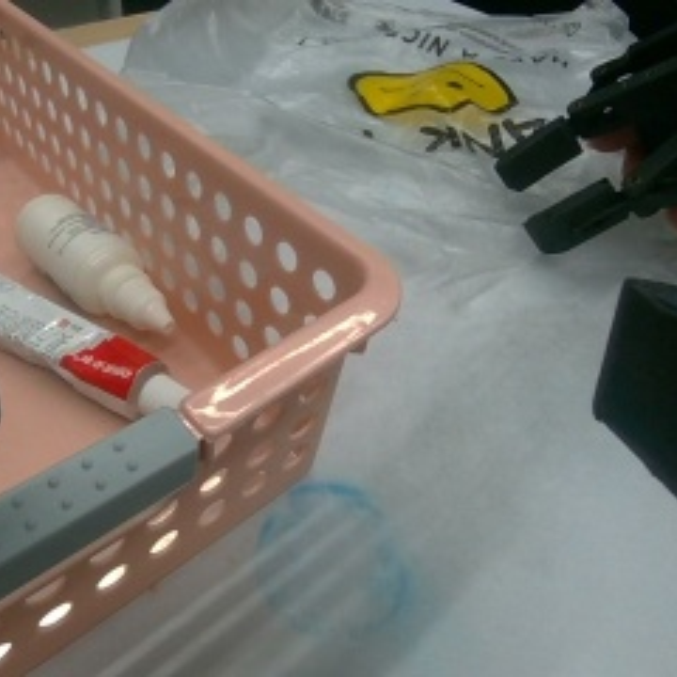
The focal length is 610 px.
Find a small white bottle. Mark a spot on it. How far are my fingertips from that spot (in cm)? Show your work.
Where the fingertips would meet: pixel (292, 312), depth ≈ 10.8 cm
Small white bottle: pixel (77, 249), depth ≈ 22.8 cm
Ahead = object depth - fingertip depth = 22.8 - 10.8 = 12.0 cm
Right of the fingertips ≈ -7.5 cm
Down from the fingertips ≈ -2.9 cm
Straight-line distance = √(ahead² + right² + down²) = √(12.0² + (-7.5)² + (-2.9)²) = 14.4 cm
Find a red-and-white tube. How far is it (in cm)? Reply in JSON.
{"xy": [105, 365], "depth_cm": 20.3}
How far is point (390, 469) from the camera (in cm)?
20.4
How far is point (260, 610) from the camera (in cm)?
16.9
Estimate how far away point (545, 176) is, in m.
0.352
